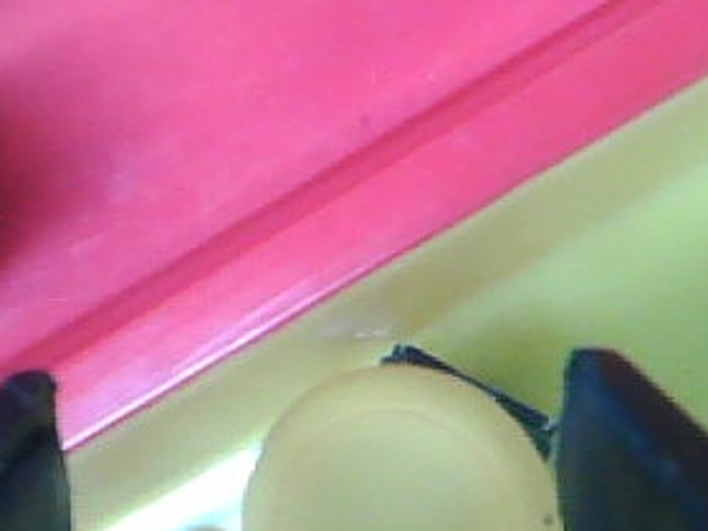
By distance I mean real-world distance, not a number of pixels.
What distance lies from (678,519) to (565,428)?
2.7 cm

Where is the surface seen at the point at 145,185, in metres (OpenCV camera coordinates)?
(-0.040, -0.015, 0.237)

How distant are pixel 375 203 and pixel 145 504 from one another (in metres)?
0.07

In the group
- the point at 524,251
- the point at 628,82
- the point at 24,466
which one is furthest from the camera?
the point at 524,251

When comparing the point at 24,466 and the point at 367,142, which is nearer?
the point at 24,466

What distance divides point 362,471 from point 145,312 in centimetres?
6.6

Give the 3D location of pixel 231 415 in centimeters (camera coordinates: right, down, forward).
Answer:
(-2.2, 2.6, 22.4)

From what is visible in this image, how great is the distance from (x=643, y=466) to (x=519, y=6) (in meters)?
0.15

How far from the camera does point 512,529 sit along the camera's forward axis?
0.15 meters

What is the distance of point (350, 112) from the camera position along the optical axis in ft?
0.76

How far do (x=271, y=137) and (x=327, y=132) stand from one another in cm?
1.1

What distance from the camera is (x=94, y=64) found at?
240mm

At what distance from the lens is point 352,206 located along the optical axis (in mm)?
202

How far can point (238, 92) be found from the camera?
0.24m

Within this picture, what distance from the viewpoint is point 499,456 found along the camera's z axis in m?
0.15

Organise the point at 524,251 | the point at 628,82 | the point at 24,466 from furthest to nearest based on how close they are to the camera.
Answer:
1. the point at 524,251
2. the point at 628,82
3. the point at 24,466

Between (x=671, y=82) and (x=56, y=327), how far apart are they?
120 mm

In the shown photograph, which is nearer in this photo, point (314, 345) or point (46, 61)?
point (314, 345)

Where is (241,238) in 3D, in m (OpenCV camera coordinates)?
(-0.019, -0.004, 0.212)

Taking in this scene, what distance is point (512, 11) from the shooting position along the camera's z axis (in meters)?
0.23

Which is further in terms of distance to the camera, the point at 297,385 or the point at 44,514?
the point at 297,385

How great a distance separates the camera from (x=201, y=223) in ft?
0.77

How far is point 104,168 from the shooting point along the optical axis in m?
0.24
